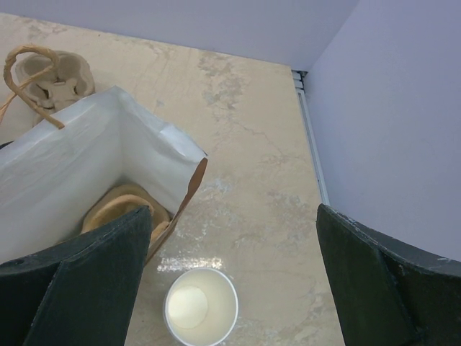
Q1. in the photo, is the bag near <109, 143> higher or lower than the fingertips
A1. In the photo, the bag near <109, 143> appears higher than the fingertips.

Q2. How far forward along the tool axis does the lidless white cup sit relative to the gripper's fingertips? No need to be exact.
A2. Roughly 4 cm.

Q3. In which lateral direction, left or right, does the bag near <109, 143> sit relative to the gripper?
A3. I'd say left.

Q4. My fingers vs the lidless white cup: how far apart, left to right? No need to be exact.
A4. Close to 5 cm to the left.

